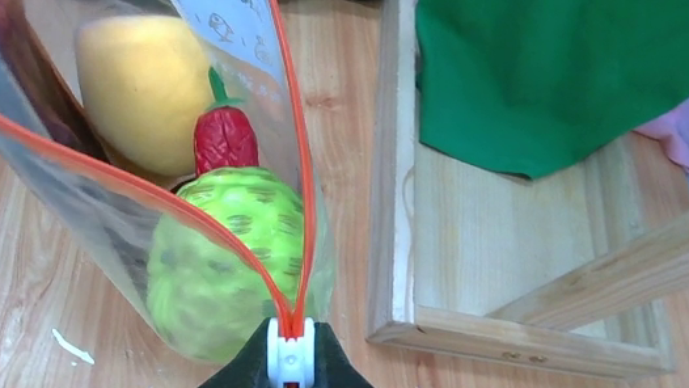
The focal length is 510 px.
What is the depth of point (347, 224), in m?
0.419
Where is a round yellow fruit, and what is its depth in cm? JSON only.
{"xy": [144, 66], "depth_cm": 20.5}
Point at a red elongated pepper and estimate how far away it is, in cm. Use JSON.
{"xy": [223, 139], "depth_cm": 19.9}
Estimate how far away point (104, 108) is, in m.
0.215
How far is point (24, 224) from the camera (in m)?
0.346
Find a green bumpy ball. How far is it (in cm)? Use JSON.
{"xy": [208, 302], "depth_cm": 16.6}
